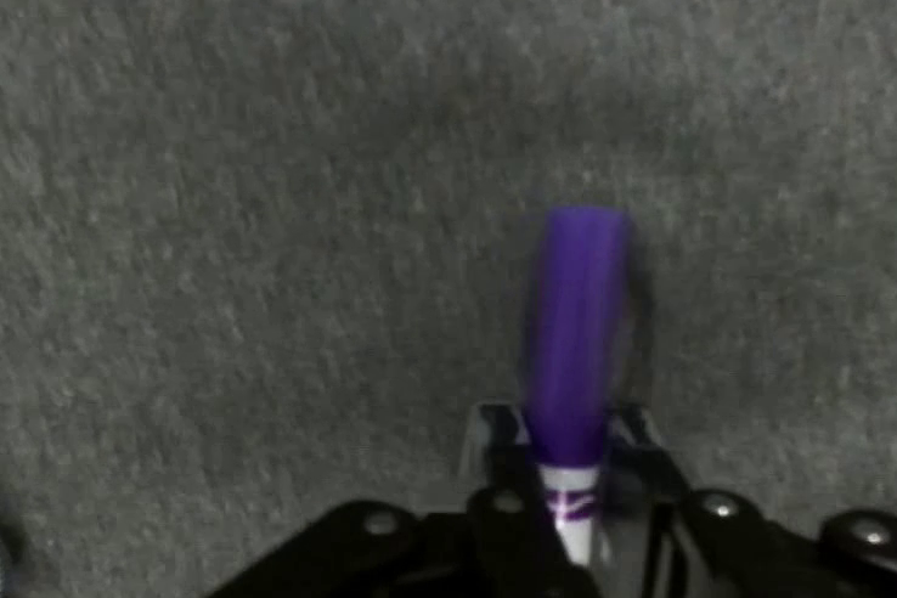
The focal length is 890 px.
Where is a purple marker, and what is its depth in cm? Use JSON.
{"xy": [581, 305], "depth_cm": 15.4}
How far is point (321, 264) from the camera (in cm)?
16.4
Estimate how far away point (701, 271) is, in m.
0.165
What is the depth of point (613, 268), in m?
0.156
